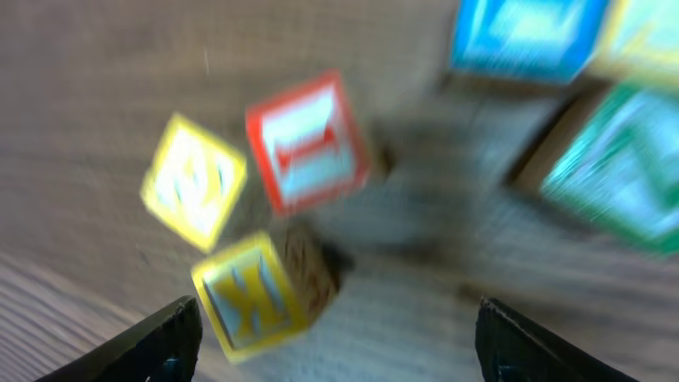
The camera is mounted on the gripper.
Question: Seen from the camera, which direction should I sweep my arm to get from the yellow block located at (634, 57) over to the yellow-edged block located at (196, 175): right or left?
Answer: Left.

Question: If I stand where the camera is, which way do I move my hand to go from the yellow block located at (634, 57) to the yellow-edged block located at (196, 175), left or right?
Answer: Left.

